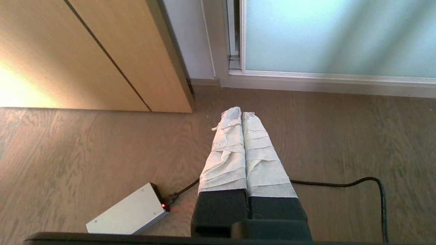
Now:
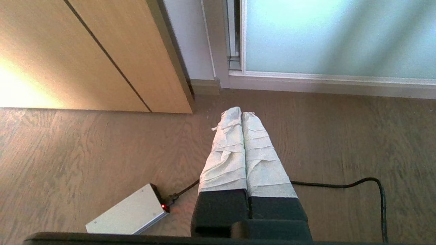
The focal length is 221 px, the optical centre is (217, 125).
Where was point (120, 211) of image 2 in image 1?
[120, 211]
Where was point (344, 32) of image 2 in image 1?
[344, 31]
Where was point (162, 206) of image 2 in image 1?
[162, 205]
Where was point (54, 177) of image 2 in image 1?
[54, 176]
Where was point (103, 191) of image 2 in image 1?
[103, 190]
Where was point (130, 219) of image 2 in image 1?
[130, 219]
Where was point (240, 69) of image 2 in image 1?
[240, 68]
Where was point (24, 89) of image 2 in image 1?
[24, 89]
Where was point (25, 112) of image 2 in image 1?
[25, 112]
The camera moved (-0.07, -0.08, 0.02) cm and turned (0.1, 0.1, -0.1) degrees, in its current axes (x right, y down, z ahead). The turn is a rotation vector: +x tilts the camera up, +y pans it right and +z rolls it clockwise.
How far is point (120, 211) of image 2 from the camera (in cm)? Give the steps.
In image 1: (120, 211)
Lens distortion: small
Corrected for the turn = (120, 211) rotated by (-0.1, -0.1, 0.1) degrees = (119, 211)
Parallax in x = 119 - 120 = -1 px, too small to triangulate
Depth: about 63.0 cm
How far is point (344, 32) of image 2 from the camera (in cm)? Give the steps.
In image 1: (344, 31)
Lens distortion: small
Corrected for the turn = (344, 31) rotated by (-0.1, -0.1, 0.1) degrees = (344, 32)
Parallax in x = 344 - 344 = 0 px, too small to triangulate
Depth: about 58.8 cm
